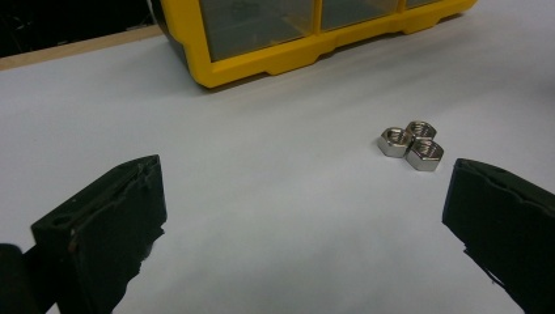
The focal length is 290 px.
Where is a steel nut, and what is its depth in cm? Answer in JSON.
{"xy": [424, 155], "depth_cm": 19.6}
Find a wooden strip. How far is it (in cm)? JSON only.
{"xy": [90, 45], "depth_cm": 35.6}
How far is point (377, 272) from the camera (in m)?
0.153
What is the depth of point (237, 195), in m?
0.190
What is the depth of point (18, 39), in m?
1.343
